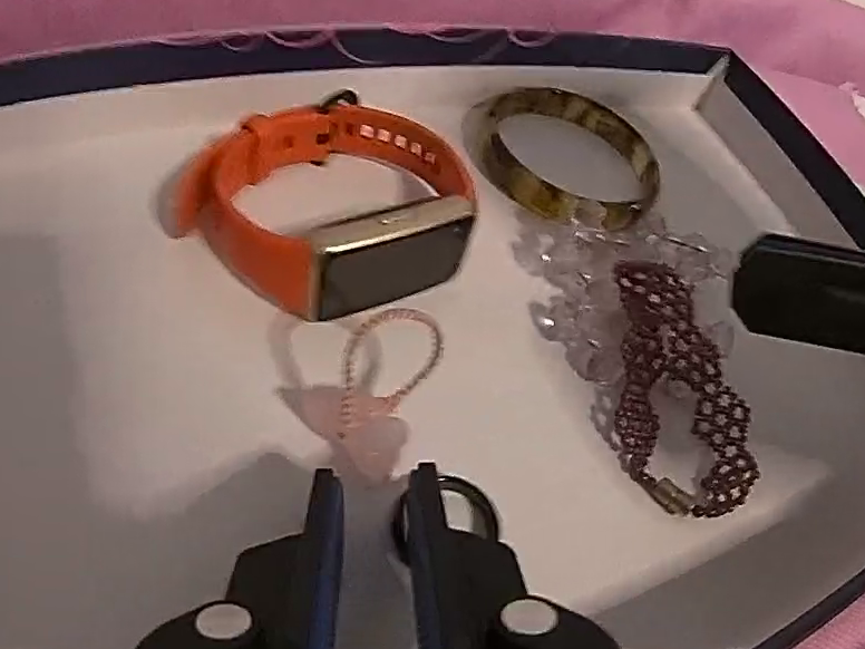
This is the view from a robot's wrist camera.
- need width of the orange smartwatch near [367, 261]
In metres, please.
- The true width of the orange smartwatch near [367, 261] is 0.065m.
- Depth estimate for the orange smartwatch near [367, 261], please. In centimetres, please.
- Looking through the camera, the orange smartwatch near [367, 261] is about 14.7cm away.
